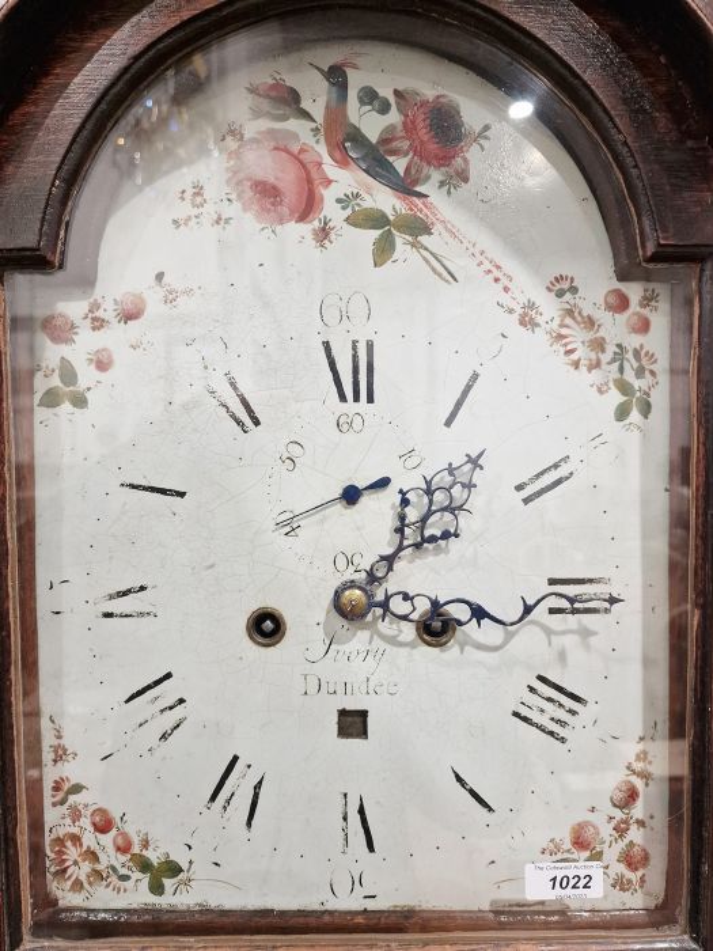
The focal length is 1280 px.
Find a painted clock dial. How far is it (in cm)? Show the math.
Pixel: (370, 455)
Opposite edges: (322, 48), (370, 904)
Size in the image = √((370 - 322)² + (904 - 48)²) = 857 px
Physical size ≈ 44.5 cm
Depth = focal length · physical size / size in the image = 1280 · 44.5 / 857 = 66.5 cm
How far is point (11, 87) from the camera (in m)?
0.639
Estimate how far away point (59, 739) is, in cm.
66.7
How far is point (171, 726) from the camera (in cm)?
66.8
